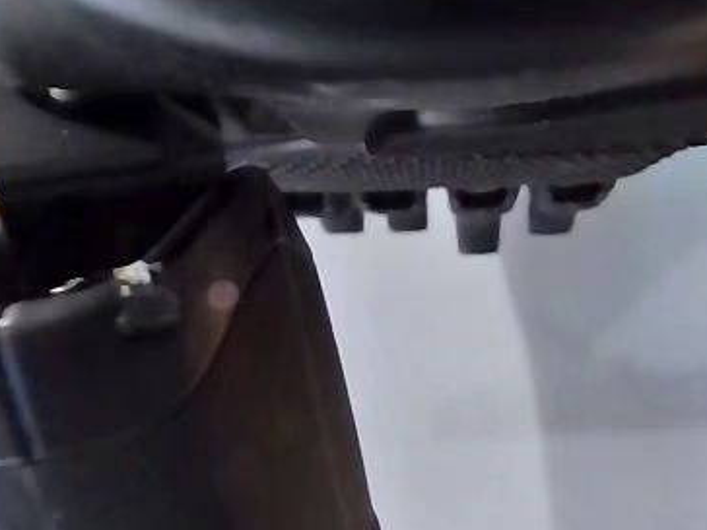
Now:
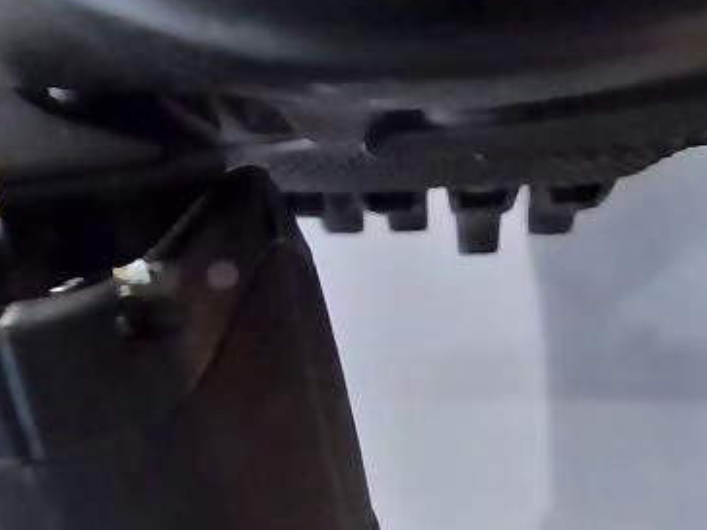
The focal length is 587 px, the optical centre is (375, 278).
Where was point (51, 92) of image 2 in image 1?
on the gripper
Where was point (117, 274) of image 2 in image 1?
on the gripper
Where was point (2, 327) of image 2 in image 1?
on the gripper
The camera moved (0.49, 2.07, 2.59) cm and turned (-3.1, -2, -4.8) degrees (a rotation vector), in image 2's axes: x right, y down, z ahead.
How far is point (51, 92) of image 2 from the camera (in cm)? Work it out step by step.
Match in image 1: it moves with the camera, so can't triangulate
Estimated depth ~ 6.1 cm
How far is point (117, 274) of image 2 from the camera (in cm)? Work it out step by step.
Match in image 1: it moves with the camera, so can't triangulate
Estimated depth ~ 4.8 cm
